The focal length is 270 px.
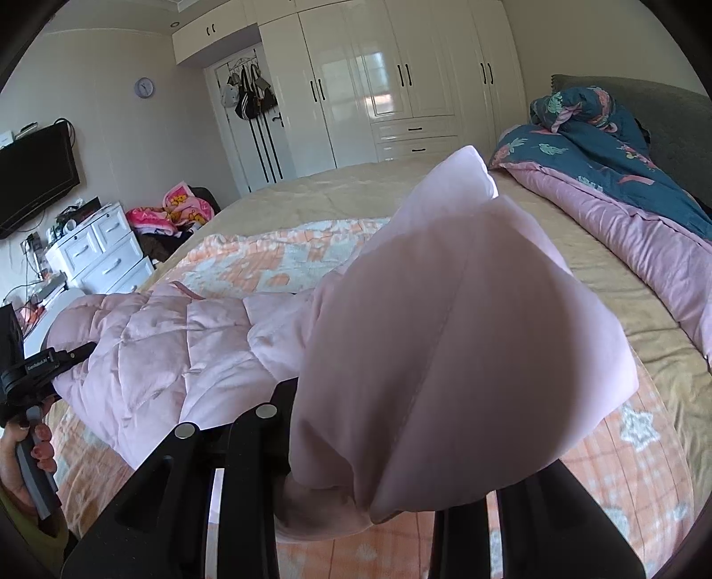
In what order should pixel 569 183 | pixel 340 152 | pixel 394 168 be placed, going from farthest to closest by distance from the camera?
pixel 340 152 → pixel 394 168 → pixel 569 183

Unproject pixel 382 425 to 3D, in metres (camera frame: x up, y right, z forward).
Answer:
(-0.034, 0.007, 0.064)

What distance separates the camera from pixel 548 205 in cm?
64.2

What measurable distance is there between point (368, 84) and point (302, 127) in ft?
2.443

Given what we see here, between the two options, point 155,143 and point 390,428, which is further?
point 155,143

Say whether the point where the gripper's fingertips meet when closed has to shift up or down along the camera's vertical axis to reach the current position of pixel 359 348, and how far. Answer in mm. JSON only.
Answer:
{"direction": "up", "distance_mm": 22}

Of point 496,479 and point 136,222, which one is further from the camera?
point 136,222

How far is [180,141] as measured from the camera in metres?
2.009

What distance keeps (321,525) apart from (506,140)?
4.354 ft

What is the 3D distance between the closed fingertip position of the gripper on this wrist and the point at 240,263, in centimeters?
61.6

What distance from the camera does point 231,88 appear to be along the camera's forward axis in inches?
89.48

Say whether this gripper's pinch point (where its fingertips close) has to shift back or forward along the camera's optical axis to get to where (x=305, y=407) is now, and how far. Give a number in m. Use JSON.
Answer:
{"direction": "back", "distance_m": 0.057}

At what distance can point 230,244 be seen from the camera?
0.723 m

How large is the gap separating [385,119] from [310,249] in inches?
83.65

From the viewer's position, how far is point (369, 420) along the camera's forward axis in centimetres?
6.5

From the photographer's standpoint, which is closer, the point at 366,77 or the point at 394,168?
the point at 394,168

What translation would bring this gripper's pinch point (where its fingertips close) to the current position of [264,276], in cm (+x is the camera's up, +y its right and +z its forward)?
(7.2, -19.9, 45.0)

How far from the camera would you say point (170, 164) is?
75.21 inches

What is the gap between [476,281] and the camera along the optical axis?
0.209 feet

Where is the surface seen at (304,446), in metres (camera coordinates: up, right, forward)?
(-0.042, -0.014, 0.065)

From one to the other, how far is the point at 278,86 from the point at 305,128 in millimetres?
534

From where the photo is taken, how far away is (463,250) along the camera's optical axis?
7.0 centimetres

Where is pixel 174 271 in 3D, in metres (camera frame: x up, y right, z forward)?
(0.068, -0.565, 0.725)

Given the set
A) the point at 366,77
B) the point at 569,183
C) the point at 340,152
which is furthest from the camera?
the point at 340,152

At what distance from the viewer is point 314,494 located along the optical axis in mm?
65

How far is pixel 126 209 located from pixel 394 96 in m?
2.428

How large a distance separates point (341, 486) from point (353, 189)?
3.607ft
